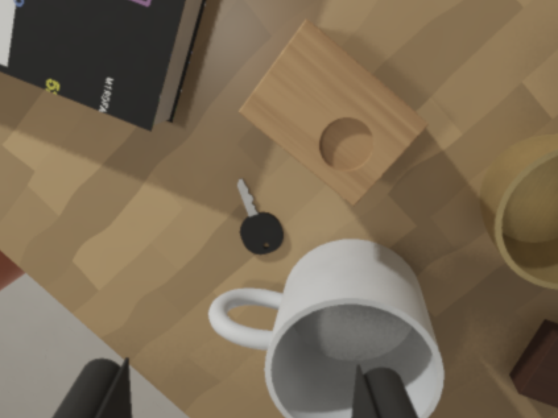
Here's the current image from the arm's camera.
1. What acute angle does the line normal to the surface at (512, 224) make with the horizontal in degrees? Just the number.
90
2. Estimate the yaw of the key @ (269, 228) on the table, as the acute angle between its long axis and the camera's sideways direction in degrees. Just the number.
70
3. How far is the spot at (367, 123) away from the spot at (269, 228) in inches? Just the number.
4.4
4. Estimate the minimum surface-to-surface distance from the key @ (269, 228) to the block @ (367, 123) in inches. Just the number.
1.7
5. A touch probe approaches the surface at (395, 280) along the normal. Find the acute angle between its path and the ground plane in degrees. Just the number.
0
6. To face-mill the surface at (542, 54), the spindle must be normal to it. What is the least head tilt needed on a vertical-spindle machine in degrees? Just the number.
0
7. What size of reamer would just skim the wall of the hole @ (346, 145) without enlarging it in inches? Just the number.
0.9
